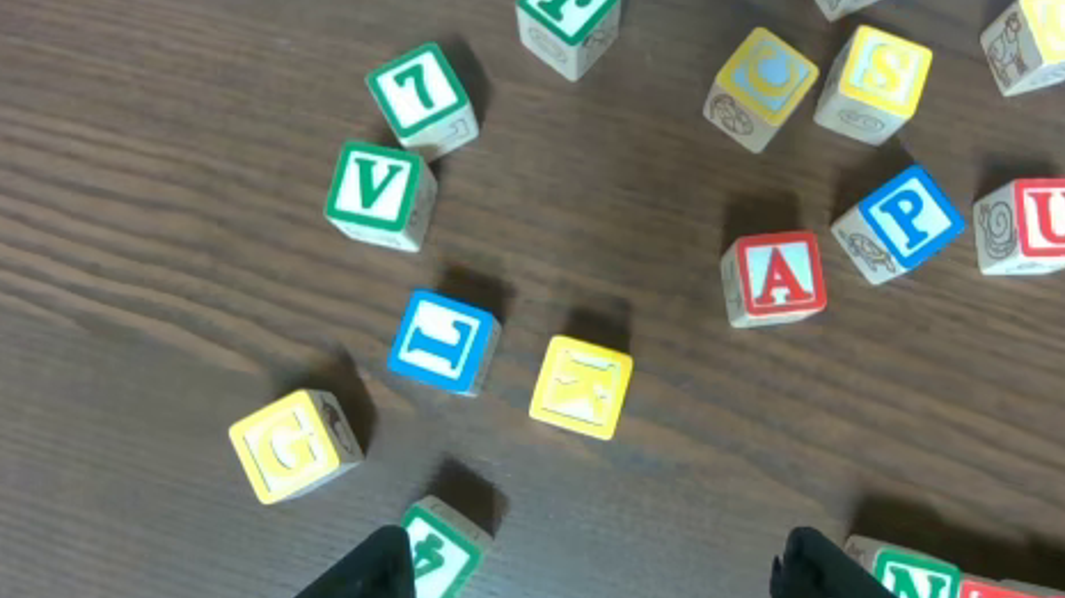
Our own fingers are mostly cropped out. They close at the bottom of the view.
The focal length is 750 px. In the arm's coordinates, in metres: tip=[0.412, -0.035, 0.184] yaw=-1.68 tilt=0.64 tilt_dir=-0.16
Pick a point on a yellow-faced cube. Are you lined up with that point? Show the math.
Yellow-faced cube: at (296, 445)
Spot straight below the gripper: (567, 489)
Error right in the picture ≈ -0.093 m
Error up in the picture ≈ 0.015 m
Picture right, in the arm's axes = (cos(yaw), sin(yaw)) = (cos(-1.68), sin(-1.68)) = (-0.109, -0.994)
Picture up, in the arm's axes = (-sin(yaw), cos(yaw)) = (0.994, -0.109)
Move = error right · picture right + error up · picture up = -0.093 · (-0.109, -0.994) + 0.015 · (0.994, -0.109) = (0.025, 0.091) m
Goal = tip + move = (0.412, -0.035) + (0.025, 0.091) = (0.437, 0.056) m
Distance to move = √(0.025² + 0.091²) = 0.094 m
Lined up (within 0.02 m)? 0.094 ≥ 0.02, so no
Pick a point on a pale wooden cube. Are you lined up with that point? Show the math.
Pale wooden cube: at (1050, 35)
Spot straight below the gripper: (567, 489)
Error right in the picture ≈ 0.181 m
Error up in the picture ≈ 0.172 m
Picture right, in the arm's axes = (cos(yaw), sin(yaw)) = (cos(-1.68), sin(-1.68)) = (-0.109, -0.994)
Picture up, in the arm's axes = (-sin(yaw), cos(yaw)) = (0.994, -0.109)
Move = error right · picture right + error up · picture up = 0.181 · (-0.109, -0.994) + 0.172 · (0.994, -0.109) = (0.151, -0.199) m
Goal = tip + move = (0.412, -0.035) + (0.151, -0.199) = (0.563, -0.234) m
Distance to move = √(0.151² + (-0.199)²) = 0.250 m
Lined up (within 0.02 m)? 0.250 ≥ 0.02, so no
